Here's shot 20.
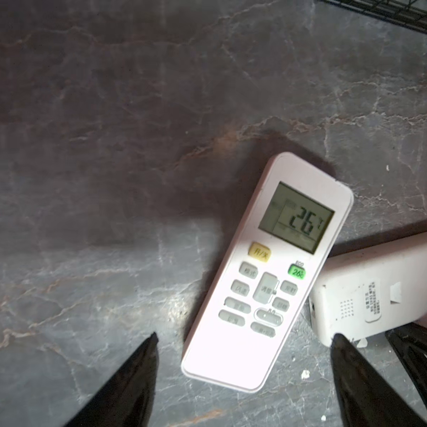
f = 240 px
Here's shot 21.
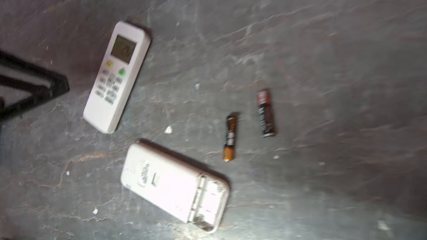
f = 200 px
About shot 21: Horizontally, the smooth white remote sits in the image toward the left.
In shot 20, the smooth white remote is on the right.
